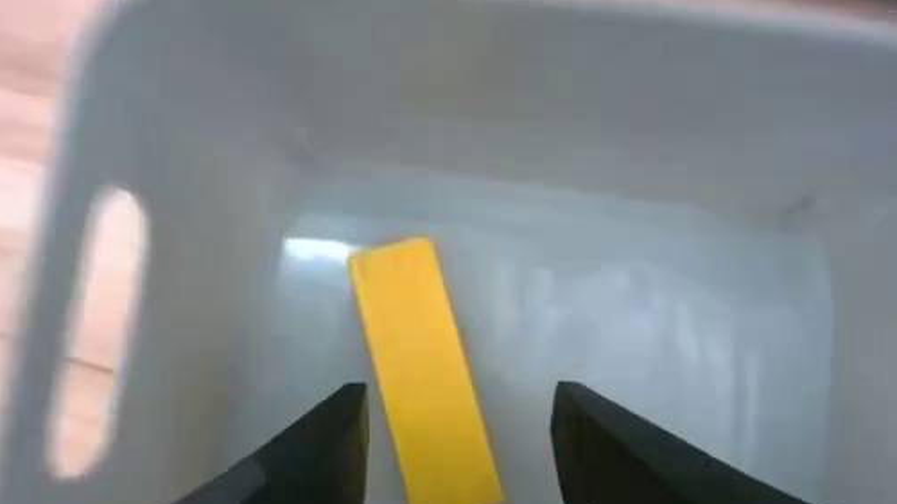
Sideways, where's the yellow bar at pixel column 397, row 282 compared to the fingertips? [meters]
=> 0.014 metres to the left
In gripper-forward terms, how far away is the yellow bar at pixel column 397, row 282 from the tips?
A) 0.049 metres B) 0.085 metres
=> A
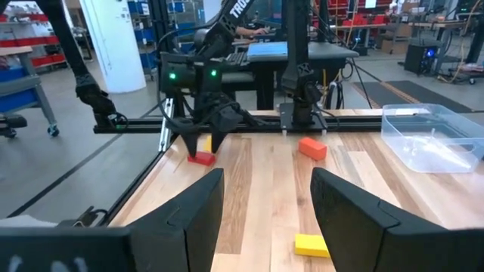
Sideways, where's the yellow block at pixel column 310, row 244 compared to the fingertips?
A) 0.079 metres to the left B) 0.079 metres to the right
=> B
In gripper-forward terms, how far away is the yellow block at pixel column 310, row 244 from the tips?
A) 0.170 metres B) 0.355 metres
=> A
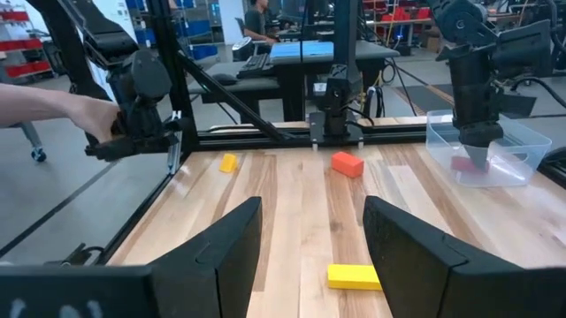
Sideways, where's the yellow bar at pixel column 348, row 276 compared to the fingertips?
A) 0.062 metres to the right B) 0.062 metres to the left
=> A
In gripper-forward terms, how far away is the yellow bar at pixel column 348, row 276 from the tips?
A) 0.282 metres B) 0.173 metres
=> B
